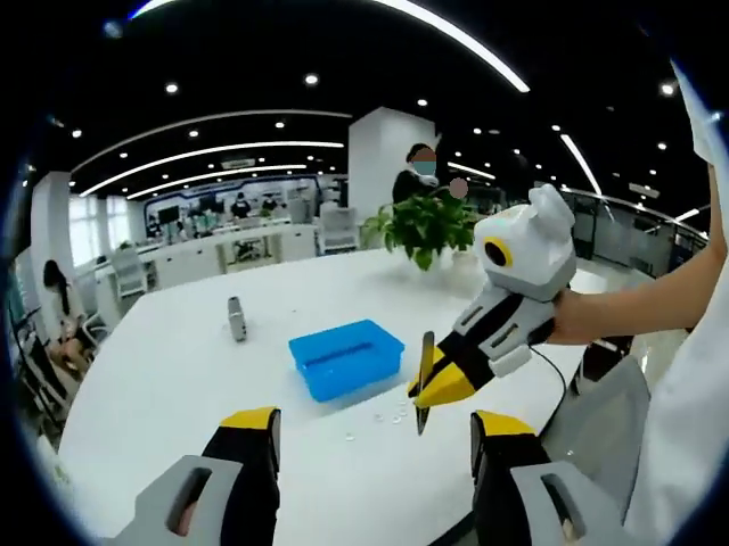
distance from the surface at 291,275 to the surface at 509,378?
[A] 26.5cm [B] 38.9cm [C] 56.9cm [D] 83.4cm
D
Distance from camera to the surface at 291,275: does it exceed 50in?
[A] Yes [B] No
B
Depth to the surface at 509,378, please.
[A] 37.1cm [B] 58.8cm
A
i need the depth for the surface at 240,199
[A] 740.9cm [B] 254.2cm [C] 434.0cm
C
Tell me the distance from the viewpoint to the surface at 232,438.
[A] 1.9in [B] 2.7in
B
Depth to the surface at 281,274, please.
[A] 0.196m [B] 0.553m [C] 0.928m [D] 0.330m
C
